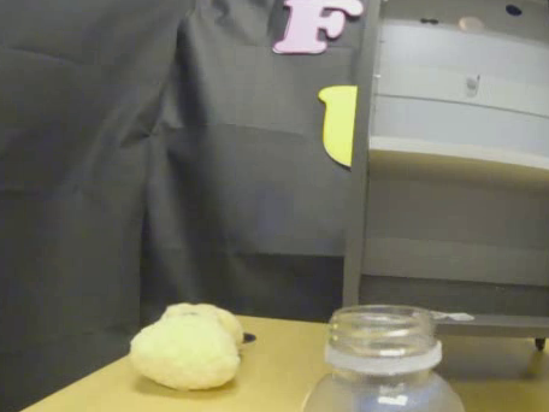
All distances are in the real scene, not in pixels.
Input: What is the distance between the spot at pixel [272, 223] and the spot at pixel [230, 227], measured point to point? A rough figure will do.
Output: 10 centimeters
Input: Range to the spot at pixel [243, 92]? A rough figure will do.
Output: 93 centimeters
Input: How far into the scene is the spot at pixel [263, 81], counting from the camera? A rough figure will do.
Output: 93 centimeters
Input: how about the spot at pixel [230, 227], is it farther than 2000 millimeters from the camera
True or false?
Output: false
